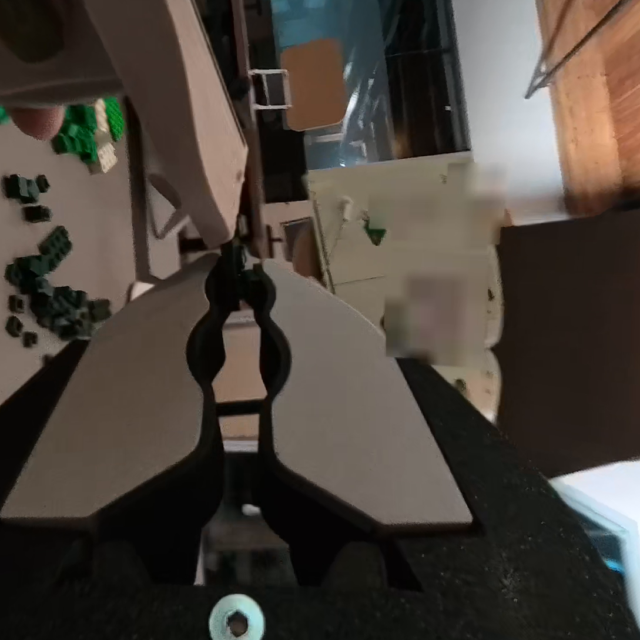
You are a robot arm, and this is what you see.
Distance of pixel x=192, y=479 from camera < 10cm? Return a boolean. True
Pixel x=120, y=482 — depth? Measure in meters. Depth: 0.065m.
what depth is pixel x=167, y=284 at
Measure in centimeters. I'd estimate 10.6cm.
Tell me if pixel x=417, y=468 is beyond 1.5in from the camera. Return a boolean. True
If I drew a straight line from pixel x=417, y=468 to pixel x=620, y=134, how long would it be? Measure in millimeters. About 4665mm apart.
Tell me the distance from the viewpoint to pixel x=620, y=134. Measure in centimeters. Close to 395.0cm.
